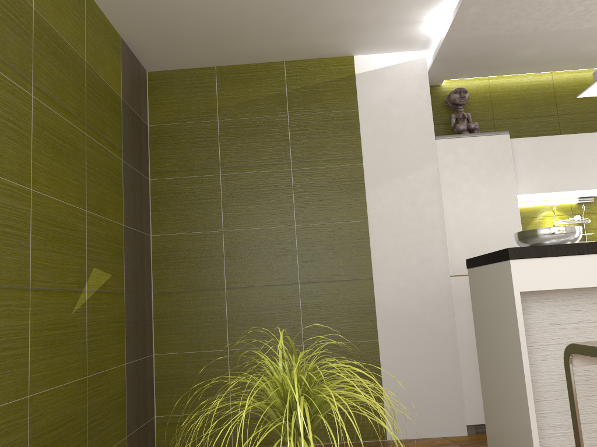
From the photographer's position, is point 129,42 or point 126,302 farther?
point 129,42

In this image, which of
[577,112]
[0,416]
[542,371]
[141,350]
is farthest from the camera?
[577,112]

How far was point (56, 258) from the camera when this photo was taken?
234cm

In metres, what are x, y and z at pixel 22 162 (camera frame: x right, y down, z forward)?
(-1.13, -0.25, 2.11)

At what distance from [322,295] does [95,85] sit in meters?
1.97

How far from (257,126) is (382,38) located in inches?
42.5

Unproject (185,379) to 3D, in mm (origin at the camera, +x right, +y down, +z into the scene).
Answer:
(-783, 1080, 3568)

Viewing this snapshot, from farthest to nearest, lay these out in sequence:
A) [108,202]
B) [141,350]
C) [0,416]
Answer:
1. [141,350]
2. [108,202]
3. [0,416]

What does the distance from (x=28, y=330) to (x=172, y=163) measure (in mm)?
1939

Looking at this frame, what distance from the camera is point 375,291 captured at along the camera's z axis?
142 inches

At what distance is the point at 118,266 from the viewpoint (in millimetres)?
3061

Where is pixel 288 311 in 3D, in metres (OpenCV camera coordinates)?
(-0.07, 0.61, 3.61)

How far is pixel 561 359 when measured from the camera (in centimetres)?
241

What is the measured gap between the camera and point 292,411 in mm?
1256

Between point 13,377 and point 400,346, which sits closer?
point 13,377

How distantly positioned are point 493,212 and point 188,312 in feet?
7.44

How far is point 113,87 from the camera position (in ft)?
10.5

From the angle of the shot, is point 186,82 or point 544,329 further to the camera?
point 186,82

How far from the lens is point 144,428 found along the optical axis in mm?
3321

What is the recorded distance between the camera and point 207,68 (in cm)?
390

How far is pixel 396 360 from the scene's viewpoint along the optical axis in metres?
3.54

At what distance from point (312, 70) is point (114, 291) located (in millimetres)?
2124

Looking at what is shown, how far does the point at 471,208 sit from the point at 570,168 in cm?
85
